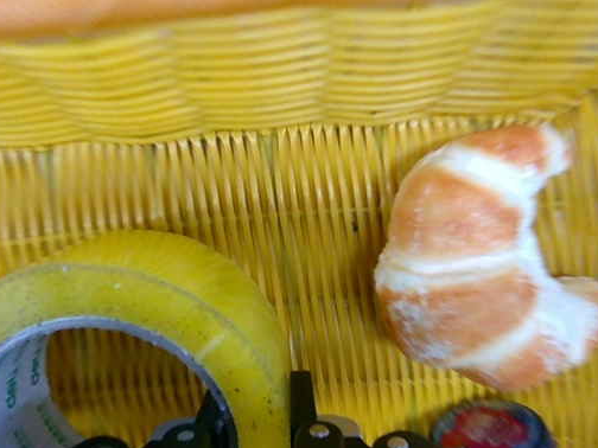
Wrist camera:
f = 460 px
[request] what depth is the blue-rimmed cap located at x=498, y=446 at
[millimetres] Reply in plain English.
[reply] The range from the camera to the blue-rimmed cap located at x=498, y=446 is 176 mm.
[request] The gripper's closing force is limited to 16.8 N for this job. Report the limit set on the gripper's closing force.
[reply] The closing force is limited to 16.8 N.
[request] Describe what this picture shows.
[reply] A yellow woven basket holds a roll of tape, a croissant and a small round object with a red center, with part of a black gripper at the bottom edge.
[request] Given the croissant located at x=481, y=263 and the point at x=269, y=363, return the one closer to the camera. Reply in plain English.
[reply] Weighing the croissant located at x=481, y=263 against the point at x=269, y=363 for camera distance, the nearer is the point at x=269, y=363.
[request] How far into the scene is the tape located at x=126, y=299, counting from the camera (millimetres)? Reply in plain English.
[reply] The camera's distance to the tape located at x=126, y=299 comes out to 114 mm.
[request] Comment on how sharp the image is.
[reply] Slightly soft and blurry
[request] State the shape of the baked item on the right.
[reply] It is curved like a crescent.
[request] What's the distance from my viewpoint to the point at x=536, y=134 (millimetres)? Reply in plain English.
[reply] The point at x=536, y=134 lies at roughly 153 mm from the camera.
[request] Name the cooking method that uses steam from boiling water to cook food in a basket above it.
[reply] Steaming
